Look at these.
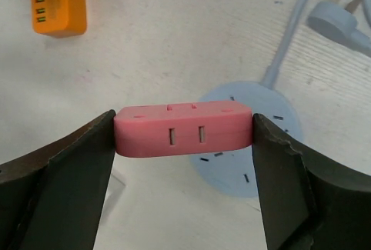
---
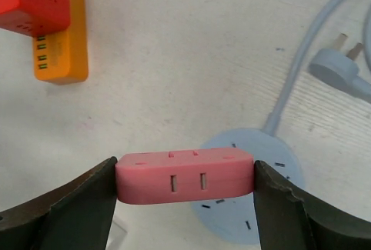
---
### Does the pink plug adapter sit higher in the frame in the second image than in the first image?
No.

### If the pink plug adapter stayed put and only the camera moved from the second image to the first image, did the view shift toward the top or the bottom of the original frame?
The bottom.

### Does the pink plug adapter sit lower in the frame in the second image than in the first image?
Yes.

